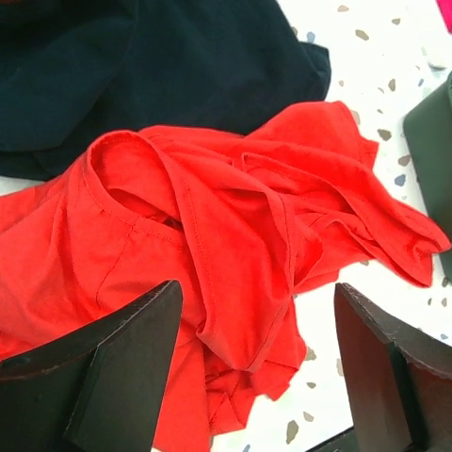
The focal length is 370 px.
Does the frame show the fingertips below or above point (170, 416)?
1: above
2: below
1
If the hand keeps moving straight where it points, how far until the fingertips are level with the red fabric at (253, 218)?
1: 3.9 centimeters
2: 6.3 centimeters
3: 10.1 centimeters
3
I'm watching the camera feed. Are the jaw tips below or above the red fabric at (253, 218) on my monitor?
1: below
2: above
1
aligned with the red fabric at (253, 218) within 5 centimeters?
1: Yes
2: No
2
